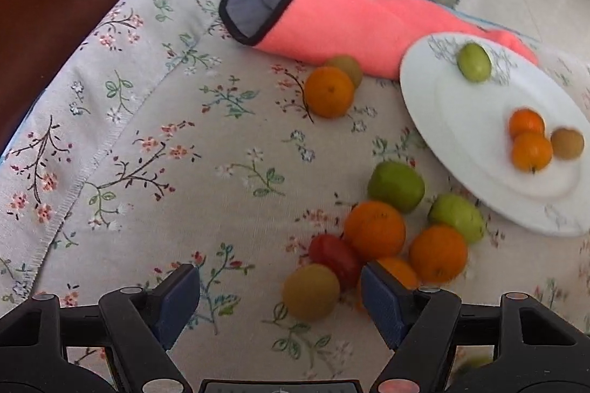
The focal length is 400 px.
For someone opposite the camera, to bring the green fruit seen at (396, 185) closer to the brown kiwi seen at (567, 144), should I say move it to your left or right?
left
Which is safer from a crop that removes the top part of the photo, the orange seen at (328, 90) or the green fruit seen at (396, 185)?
the green fruit
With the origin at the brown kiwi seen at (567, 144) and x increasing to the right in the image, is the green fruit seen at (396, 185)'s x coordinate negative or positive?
negative
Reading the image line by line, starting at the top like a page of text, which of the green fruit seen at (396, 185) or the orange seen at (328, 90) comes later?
the green fruit
